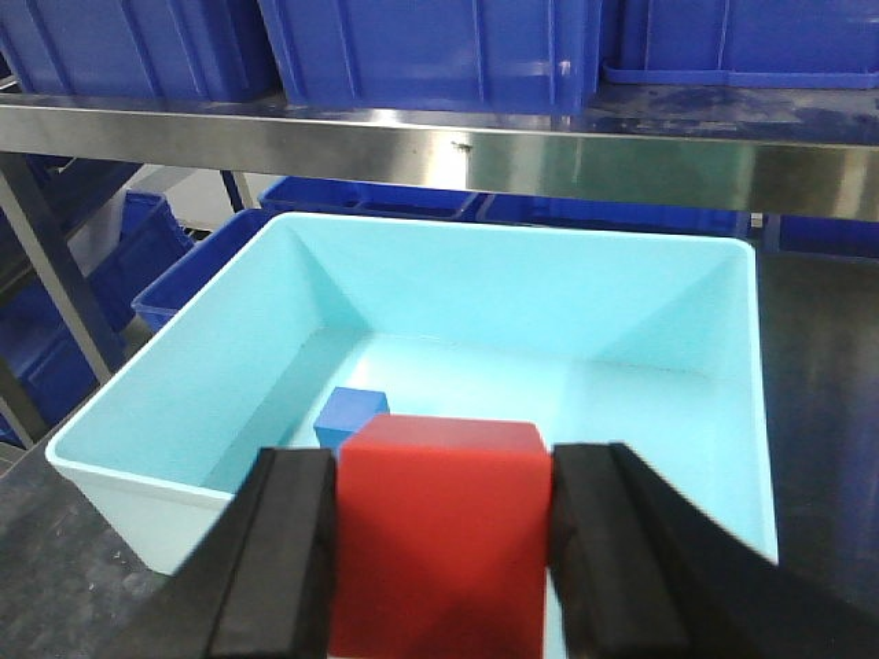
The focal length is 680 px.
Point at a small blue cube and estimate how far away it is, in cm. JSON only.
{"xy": [349, 412], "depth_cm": 40.5}
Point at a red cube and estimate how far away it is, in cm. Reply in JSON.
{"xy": [436, 527], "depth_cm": 10.4}
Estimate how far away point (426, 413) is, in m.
0.449
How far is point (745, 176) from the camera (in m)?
0.531
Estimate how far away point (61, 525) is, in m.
0.412
